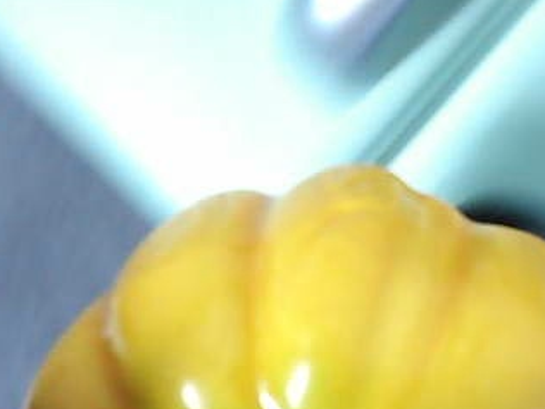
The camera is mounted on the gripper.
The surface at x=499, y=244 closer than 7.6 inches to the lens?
yep
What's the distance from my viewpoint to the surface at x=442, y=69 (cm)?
I'd estimate 19.8 centimetres.
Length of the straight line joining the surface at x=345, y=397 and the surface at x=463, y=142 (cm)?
The distance is about 15.3 centimetres.
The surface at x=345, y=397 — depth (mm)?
Depth: 78 millimetres.
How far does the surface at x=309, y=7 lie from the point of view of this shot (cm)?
Somewhere near 15.7 centimetres.
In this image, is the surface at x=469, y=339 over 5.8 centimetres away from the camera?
yep
